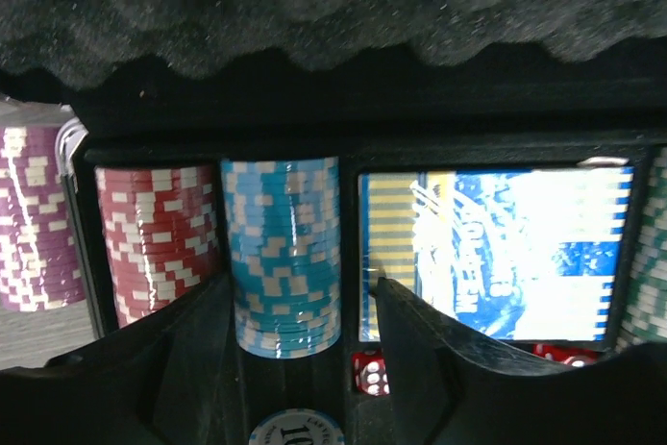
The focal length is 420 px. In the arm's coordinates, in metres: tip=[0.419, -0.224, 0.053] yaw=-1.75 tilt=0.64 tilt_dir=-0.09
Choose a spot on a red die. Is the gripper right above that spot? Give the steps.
Red die: at (369, 362)
Going straight down, the gripper lands at: (299, 282)
Gap right in the image ≈ 0.027 m
Gap up in the image ≈ -0.036 m
Image right, in the arm's axes = (cos(yaw), sin(yaw)) = (cos(-1.75), sin(-1.75)) = (-0.178, -0.984)
Image up, in the arm's axes = (-sin(yaw), cos(yaw)) = (0.984, -0.178)
Move = gap right * image right + gap up * image up = 0.027 * (-0.178, -0.984) + (-0.036) * (0.984, -0.178) = (-0.040, -0.020) m
Goal = tip + move = (0.419, -0.224) + (-0.040, -0.020) = (0.379, -0.244) m
Distance to move = sqrt((-0.040)^2 + (-0.020)^2) = 0.045 m
Lined up (within 0.02 m)? 0.045 >= 0.02, so no
